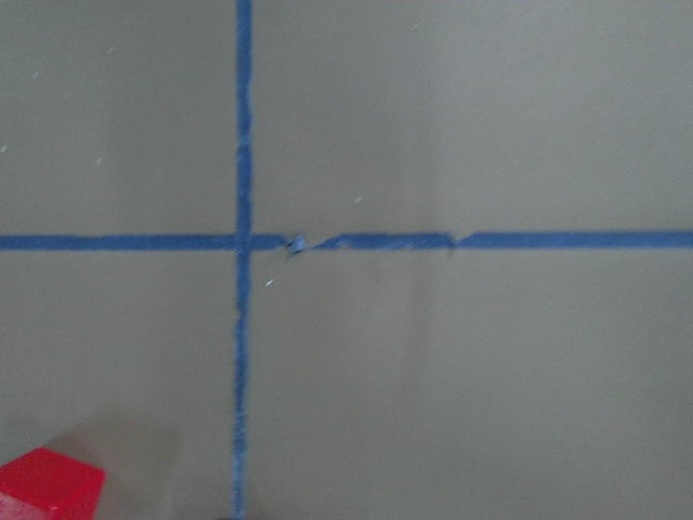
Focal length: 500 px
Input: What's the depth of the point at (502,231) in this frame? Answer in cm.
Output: about 29.7 cm
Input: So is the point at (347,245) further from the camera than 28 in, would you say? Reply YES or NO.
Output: NO
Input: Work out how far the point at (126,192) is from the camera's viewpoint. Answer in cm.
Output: about 31.9 cm
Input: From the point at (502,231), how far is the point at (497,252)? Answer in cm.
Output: about 1.3 cm
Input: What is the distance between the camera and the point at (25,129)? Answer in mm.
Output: about 325 mm
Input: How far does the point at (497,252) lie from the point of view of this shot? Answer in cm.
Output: about 29.8 cm
